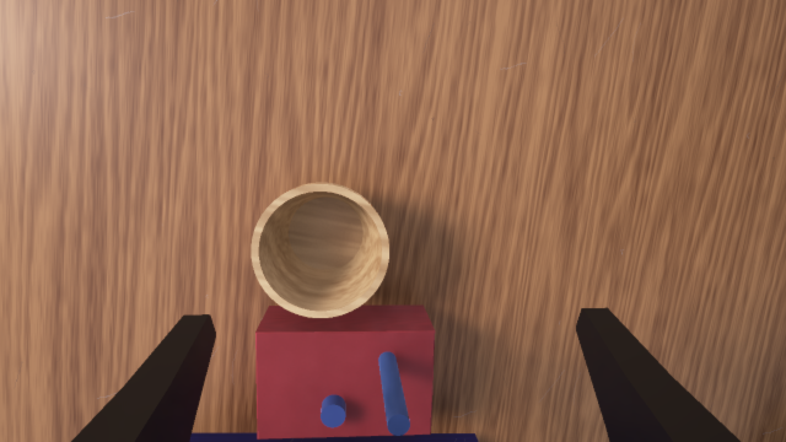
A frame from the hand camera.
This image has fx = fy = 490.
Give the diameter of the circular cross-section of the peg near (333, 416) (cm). 1
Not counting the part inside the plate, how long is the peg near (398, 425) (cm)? 5
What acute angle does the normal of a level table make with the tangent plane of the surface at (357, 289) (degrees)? 4
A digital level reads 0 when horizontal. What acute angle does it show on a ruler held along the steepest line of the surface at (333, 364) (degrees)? 0
